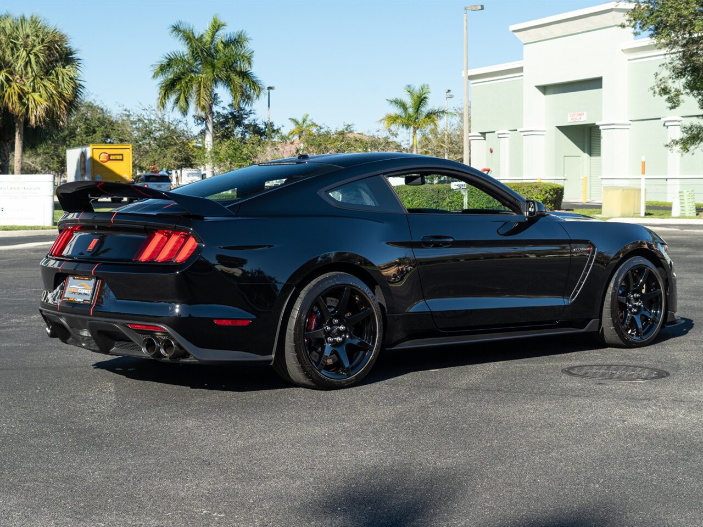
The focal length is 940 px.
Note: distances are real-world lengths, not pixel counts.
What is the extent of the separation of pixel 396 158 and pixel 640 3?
26.8 meters

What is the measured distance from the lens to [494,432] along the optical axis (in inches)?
197

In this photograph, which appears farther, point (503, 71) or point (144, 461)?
point (503, 71)

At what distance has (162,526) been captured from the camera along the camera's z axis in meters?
3.64

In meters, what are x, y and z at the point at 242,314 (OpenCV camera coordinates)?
(-0.65, 0.30, 5.56)

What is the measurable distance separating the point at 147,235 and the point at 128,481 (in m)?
1.82

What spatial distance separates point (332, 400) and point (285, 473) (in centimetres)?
144

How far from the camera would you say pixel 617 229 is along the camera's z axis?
736 cm

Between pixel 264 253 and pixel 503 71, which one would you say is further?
pixel 503 71

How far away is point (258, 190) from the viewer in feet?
19.7

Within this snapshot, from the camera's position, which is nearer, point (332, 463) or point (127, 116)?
point (332, 463)

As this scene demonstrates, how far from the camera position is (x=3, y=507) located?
3.88 meters

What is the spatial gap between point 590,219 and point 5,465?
15.7ft

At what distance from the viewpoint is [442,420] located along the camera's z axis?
17.3ft

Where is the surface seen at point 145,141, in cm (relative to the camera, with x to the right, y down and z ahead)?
(-1497, -887, 6819)

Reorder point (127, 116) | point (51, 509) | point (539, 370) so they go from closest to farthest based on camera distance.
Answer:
point (51, 509)
point (539, 370)
point (127, 116)

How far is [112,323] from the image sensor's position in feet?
18.1

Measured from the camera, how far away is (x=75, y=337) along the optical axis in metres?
5.89

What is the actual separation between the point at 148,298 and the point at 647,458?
2882 millimetres

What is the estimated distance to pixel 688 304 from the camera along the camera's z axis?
33.4 ft

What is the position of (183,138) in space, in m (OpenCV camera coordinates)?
(-11.90, -8.90, 66.62)

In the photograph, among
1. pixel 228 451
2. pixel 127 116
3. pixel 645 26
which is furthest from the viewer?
pixel 127 116

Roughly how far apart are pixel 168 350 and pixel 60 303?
2.93 ft
